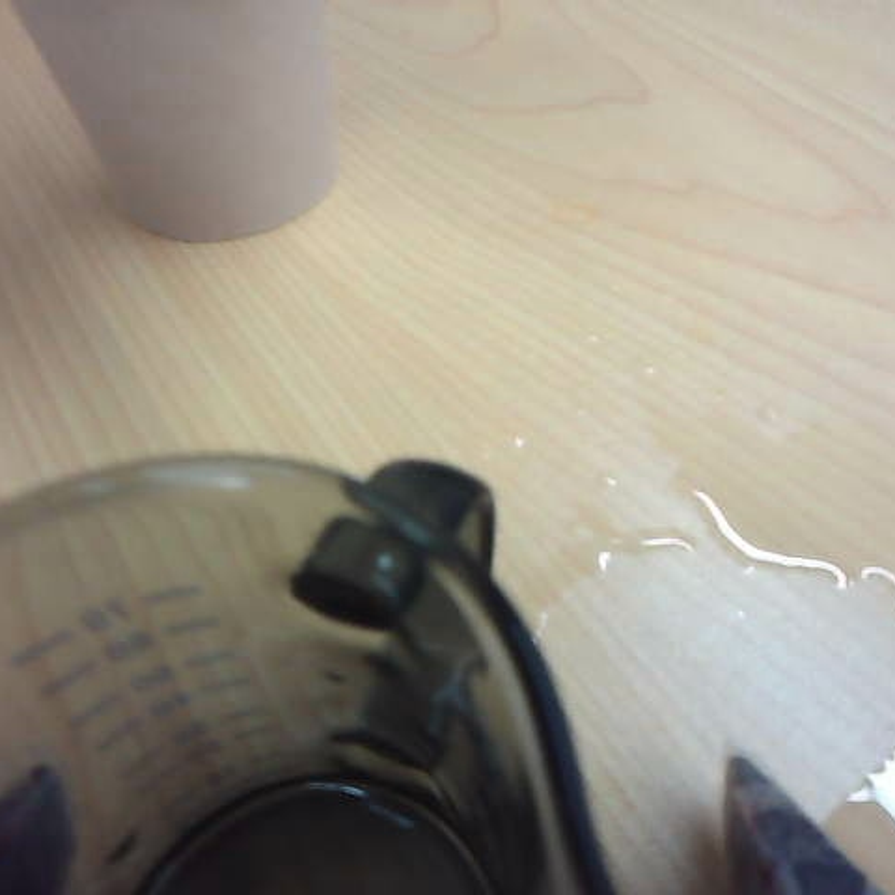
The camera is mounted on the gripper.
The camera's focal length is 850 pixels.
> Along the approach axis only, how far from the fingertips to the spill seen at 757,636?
Still 0.028 metres.
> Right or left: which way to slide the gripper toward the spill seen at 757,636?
Should be right.
